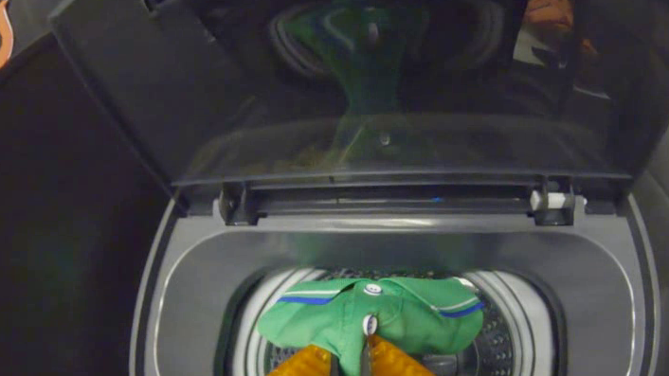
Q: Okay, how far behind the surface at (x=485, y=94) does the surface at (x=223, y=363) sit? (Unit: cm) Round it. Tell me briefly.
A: 8 cm.
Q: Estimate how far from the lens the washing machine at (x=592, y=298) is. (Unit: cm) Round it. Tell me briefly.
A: Its depth is about 14 cm.
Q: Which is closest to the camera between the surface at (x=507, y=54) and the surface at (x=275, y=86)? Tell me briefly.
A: The surface at (x=507, y=54), by the look of it.
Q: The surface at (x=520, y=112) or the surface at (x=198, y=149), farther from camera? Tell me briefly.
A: The surface at (x=198, y=149) is the more distant one.
